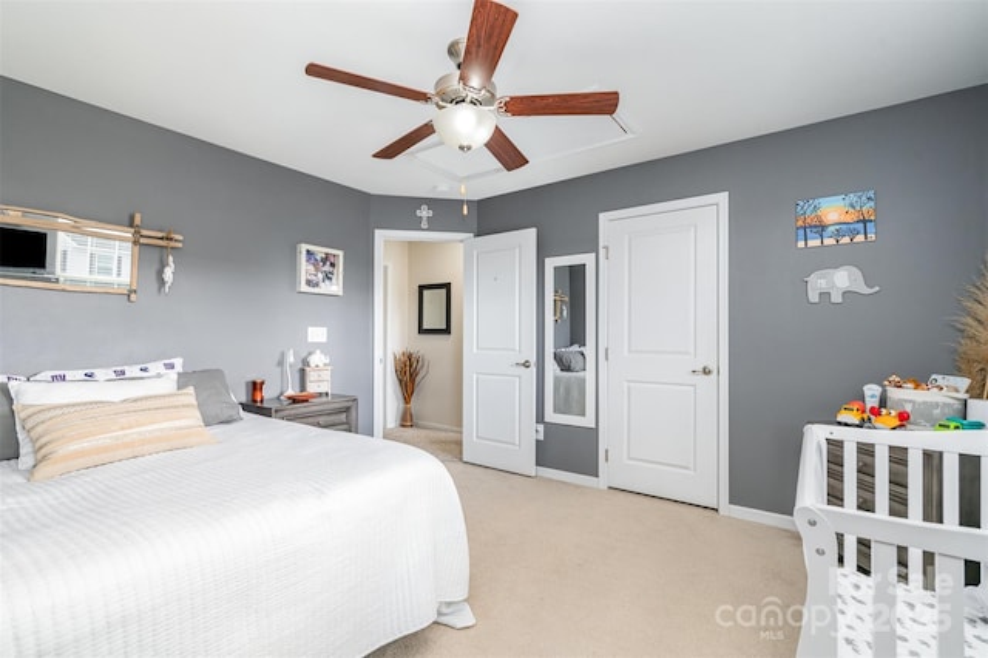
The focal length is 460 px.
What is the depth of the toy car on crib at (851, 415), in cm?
227.9
